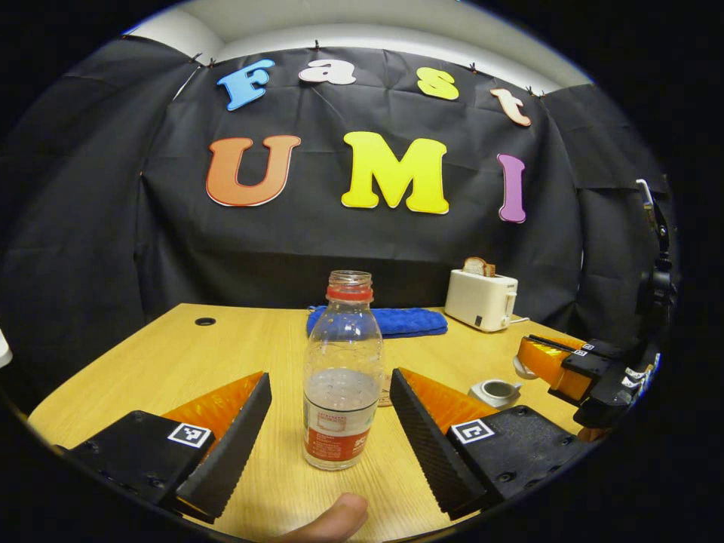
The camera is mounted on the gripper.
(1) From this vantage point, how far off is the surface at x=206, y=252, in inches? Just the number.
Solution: 22.6
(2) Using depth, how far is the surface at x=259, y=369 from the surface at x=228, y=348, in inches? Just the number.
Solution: 3.8
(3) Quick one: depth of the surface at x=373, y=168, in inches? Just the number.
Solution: 25.9
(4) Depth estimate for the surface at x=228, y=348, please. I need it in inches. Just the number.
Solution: 14.1
